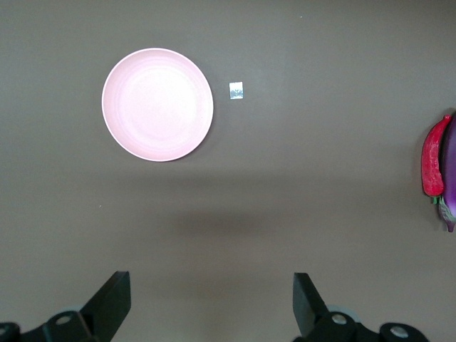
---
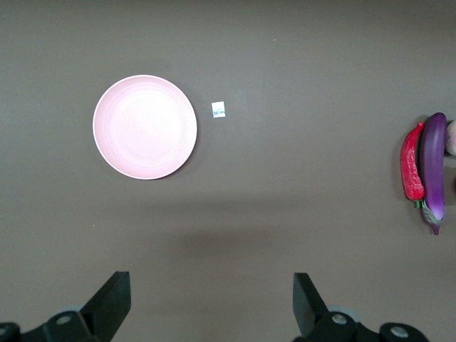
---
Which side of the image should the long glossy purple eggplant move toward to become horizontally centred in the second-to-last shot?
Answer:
Left.
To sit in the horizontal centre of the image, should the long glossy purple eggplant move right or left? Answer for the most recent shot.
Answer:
Left.
